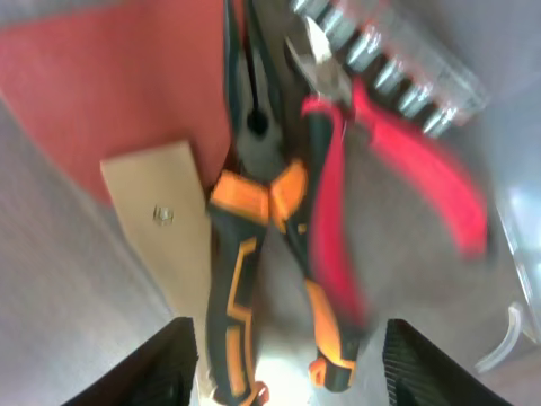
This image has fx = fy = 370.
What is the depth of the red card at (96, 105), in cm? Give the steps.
Actual size ≈ 7.9 cm
Edge pixels: (20, 121), (222, 80)
Size in pixels = √((222 − 20)² + (121 − 80)²) = 206 px
Depth = focal length × actual size / size in pixels = 370 × 7.9 / 206 = 14.2 cm
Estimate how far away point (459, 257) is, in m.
0.171
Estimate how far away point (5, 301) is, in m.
0.173
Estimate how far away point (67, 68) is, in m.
0.136
